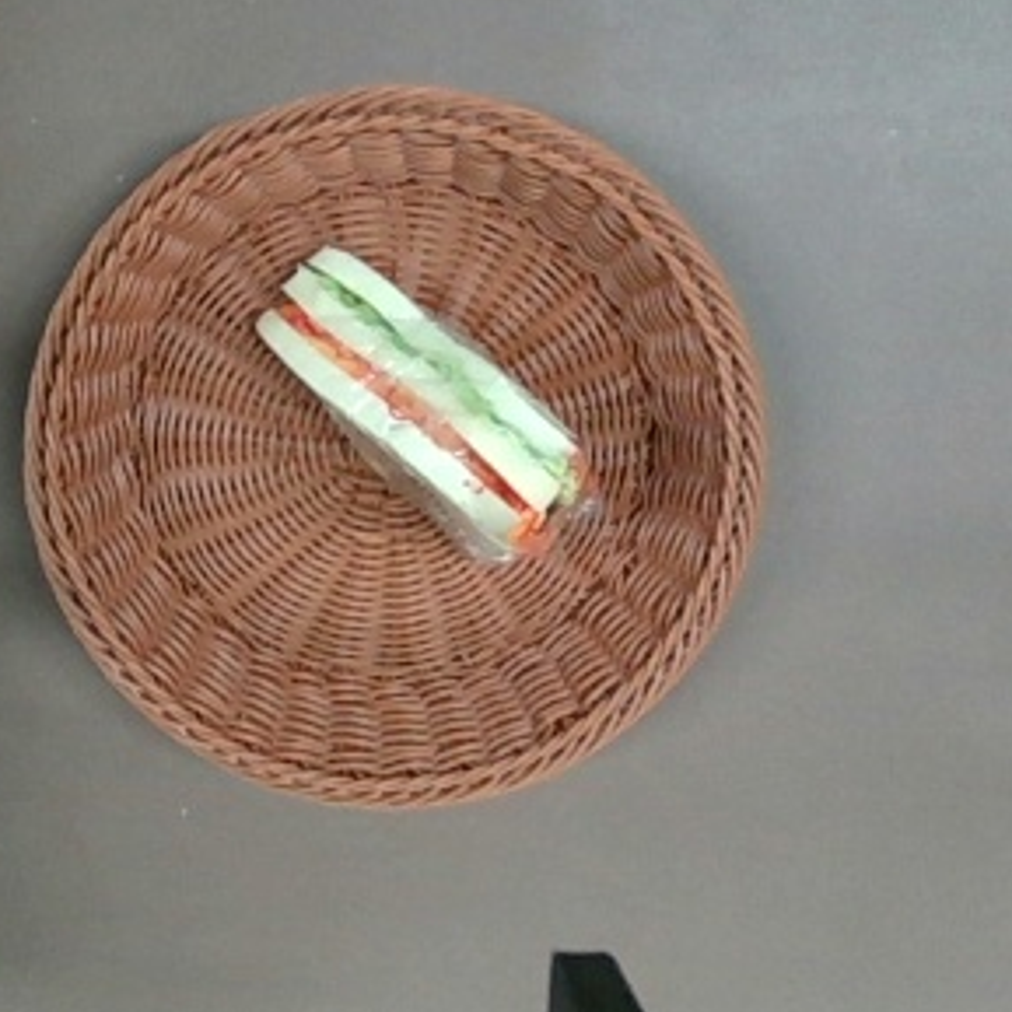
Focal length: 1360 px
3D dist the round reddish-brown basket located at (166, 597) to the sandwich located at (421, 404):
16.0cm.
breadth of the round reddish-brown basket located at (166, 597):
29.1cm.
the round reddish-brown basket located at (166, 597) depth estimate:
58.0cm.
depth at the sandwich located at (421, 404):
48.9cm.
